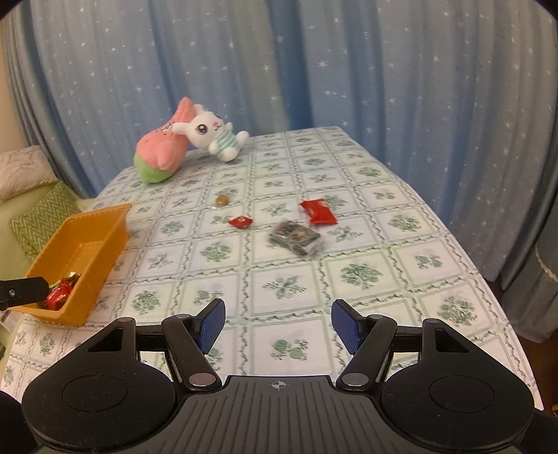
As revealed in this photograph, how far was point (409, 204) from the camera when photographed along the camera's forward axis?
42.5 centimetres

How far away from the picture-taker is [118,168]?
3.743ft

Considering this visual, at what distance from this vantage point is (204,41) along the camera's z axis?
2.276 ft

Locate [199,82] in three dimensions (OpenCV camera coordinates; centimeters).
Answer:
(-28.7, -58.4, 79.7)

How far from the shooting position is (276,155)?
66.1cm

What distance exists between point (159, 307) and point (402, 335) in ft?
1.10

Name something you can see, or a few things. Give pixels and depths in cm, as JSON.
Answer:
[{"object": "red packet", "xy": [318, 212], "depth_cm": 41.6}, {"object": "red candy", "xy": [241, 221], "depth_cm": 43.0}, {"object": "tray", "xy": [87, 223], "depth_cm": 46.4}, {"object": "table", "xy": [453, 265], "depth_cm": 30.6}, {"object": "dark packet", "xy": [295, 238], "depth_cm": 37.1}]

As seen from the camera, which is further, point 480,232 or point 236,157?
point 480,232

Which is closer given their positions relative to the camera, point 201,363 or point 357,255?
point 201,363

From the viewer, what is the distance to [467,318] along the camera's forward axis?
24.2 cm

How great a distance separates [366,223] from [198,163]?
0.53m

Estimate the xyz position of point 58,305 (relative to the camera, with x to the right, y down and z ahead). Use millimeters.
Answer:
(-382, 110, 325)

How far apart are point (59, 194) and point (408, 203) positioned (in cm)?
155.0

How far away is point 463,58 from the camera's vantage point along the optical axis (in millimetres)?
541

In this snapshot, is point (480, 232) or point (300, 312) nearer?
point (300, 312)

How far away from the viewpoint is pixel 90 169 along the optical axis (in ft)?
3.85

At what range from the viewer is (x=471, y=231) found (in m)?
1.03

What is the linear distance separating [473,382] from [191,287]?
0.35 meters
